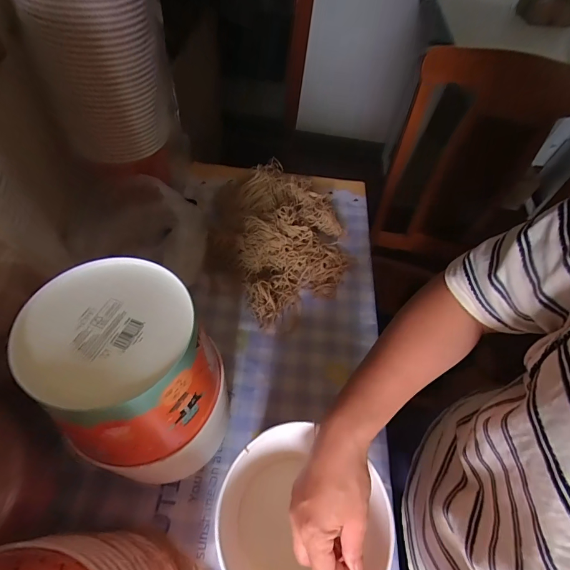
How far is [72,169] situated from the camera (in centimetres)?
60.6

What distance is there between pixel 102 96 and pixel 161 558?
59.5 centimetres

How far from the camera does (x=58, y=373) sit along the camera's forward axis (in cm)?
25.0

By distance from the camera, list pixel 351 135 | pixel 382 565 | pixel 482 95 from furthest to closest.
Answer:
pixel 351 135 > pixel 482 95 > pixel 382 565

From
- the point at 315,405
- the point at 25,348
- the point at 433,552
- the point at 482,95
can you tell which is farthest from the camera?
the point at 482,95

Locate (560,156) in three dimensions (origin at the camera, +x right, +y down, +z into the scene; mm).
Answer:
(1711, -796, 2186)

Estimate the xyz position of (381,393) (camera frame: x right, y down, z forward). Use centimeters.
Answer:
(9.0, 10.1, 32.7)

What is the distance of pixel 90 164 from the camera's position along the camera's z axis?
596mm

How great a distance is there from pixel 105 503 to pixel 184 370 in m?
0.288

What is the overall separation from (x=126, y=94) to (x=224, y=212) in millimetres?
242

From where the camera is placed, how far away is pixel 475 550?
286mm

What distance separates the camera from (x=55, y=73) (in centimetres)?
47.8

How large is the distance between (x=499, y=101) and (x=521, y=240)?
28.46 inches

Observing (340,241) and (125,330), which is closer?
(125,330)

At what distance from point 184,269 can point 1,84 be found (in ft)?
1.165

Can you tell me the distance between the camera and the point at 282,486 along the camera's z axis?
0.454 metres

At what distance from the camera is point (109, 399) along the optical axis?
0.794ft

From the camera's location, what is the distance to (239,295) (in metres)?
0.609

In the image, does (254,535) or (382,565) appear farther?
(254,535)

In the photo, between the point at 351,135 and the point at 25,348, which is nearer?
the point at 25,348

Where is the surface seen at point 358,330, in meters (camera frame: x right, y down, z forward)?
(0.126, 0.077, 0.600)

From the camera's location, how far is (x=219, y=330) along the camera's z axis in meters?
0.561

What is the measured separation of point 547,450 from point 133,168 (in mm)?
660
